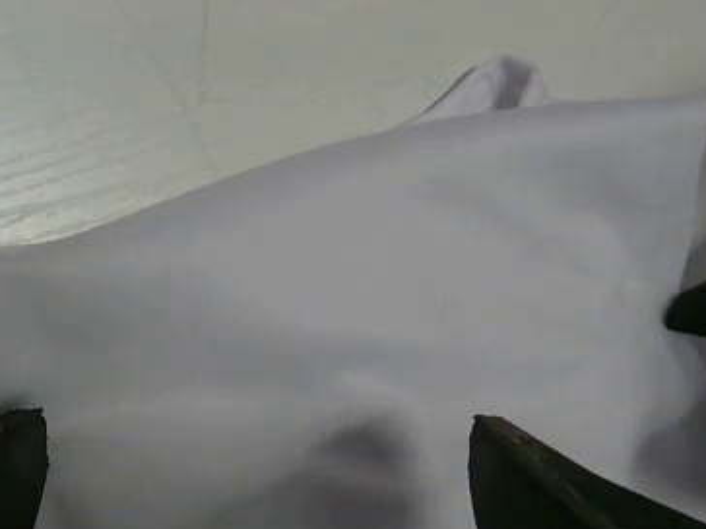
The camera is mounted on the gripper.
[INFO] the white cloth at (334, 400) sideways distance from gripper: 1.8 cm to the right.
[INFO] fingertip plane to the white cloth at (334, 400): 2.4 cm.
